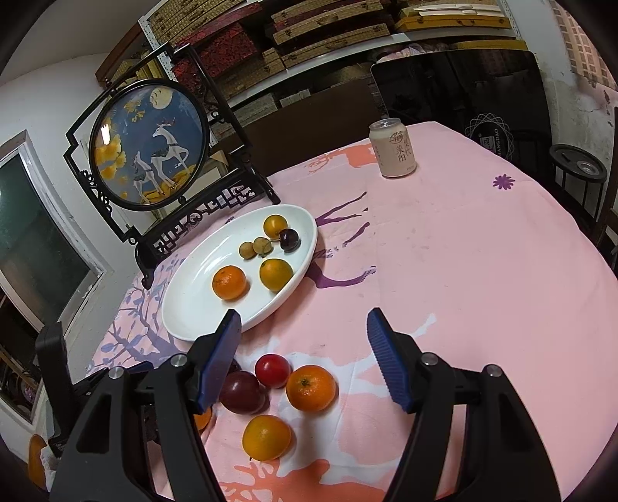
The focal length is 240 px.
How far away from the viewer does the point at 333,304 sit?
23.2cm

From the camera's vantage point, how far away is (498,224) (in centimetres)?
19.1

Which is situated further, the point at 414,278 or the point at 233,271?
the point at 233,271

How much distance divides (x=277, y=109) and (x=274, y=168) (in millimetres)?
321

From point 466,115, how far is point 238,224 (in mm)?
1170

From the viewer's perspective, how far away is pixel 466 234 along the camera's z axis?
0.209 meters

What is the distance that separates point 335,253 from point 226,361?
8.38 inches

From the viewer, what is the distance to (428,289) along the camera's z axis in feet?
0.628

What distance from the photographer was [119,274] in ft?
3.598

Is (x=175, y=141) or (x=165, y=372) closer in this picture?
(x=165, y=372)

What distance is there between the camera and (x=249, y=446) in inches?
5.01

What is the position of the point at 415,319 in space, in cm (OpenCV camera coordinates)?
(9.1, 5.6, 17.8)

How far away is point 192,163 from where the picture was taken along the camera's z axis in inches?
18.12

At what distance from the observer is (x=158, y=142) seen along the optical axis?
0.407 metres

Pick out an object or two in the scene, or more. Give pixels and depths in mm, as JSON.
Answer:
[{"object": "drink can", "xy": [392, 148], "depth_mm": 324}, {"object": "white plate", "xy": [192, 309], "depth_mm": 317}]

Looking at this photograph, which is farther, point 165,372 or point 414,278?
point 414,278

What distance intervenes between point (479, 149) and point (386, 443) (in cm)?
43.6

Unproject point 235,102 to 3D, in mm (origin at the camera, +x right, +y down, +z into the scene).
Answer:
(-362, -766, 999)
